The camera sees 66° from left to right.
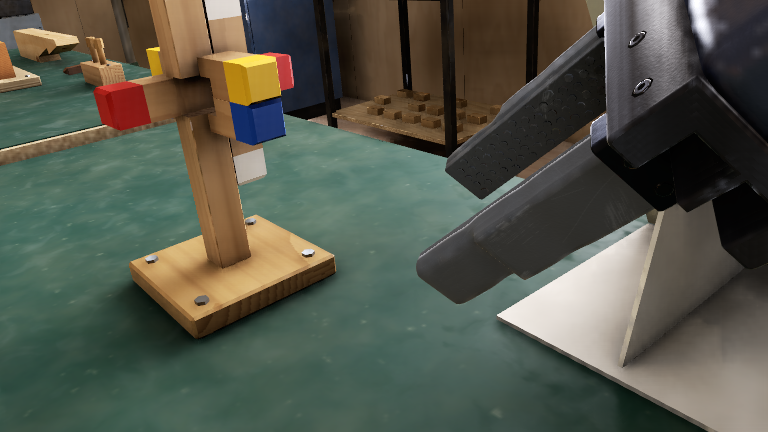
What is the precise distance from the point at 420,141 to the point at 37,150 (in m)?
2.572

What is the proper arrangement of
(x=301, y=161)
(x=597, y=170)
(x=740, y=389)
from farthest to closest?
(x=301, y=161) > (x=740, y=389) > (x=597, y=170)

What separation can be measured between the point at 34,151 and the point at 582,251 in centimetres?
75.9

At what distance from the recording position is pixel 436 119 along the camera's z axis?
2.754 metres

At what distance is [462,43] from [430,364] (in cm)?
325.7

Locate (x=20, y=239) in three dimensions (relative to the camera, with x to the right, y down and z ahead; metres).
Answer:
(-0.354, 0.023, 0.581)

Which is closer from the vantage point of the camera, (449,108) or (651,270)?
(651,270)

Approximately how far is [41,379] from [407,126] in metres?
2.509

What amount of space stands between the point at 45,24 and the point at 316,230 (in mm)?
5756

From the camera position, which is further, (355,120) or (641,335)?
(355,120)

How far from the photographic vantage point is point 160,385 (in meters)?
0.365

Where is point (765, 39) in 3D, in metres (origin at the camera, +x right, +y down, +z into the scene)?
(0.062, -0.029, 0.097)

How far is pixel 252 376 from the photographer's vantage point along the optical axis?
36.6 centimetres

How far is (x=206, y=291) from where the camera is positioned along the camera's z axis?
428 millimetres

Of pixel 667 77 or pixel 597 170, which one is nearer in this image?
pixel 667 77

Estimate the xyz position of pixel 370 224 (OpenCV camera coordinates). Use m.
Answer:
(-0.012, 0.008, 0.550)

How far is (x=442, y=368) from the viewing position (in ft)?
1.177

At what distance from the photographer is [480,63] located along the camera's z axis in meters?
3.358

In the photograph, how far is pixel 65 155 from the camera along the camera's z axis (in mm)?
832

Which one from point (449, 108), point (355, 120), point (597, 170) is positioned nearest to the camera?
point (597, 170)

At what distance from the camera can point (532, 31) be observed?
8.858ft

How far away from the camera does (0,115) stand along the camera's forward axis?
100.8 centimetres

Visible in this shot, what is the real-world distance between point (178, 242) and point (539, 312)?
0.331 metres
